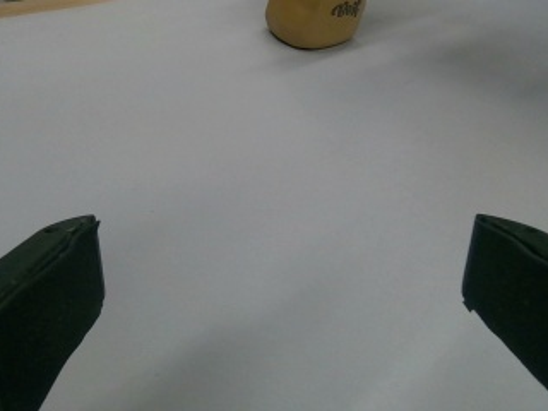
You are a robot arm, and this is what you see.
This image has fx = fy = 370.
Between the surface at [223, 341] and the surface at [0, 19], how much farther out is the latter? Answer in a sentence.

Seen from the camera, the surface at [0, 19] lies further off than the surface at [223, 341] by about 15.7cm.

Taking depth into account, what's the distance between the surface at [86, 394] and the surface at [514, 112]? Tell me briefly.

Straight-line distance, the surface at [86, 394] to the surface at [514, 112]: 32.4cm.

Taking 20cm as the threshold, is the surface at [86, 394] beyond it from the camera? Answer yes or no.

No

What is the depth value of the surface at [345, 321]? Answer in a sentence.

The surface at [345, 321] sits 15.2cm from the camera.

Who's closer to the camera, the surface at [101, 353] or the surface at [514, 112]? Answer in a sentence.

Depth-wise, of the surface at [101, 353] and the surface at [514, 112], the nearer is the surface at [101, 353].

Camera-to-surface at [247, 38] range? Answer in a sentence.

The surface at [247, 38] is at a depth of 32.4cm.

Determine the distance from the surface at [223, 341] to the surface at [345, 321]. Answer in a sentence.

From the surface at [223, 341] to the surface at [345, 321] it is 5.0cm.

Now find how far the surface at [101, 353] is from the surface at [0, 19]. Answer in a sentence.

The segment joining the surface at [0, 19] and the surface at [101, 353] has a length of 32.0cm.

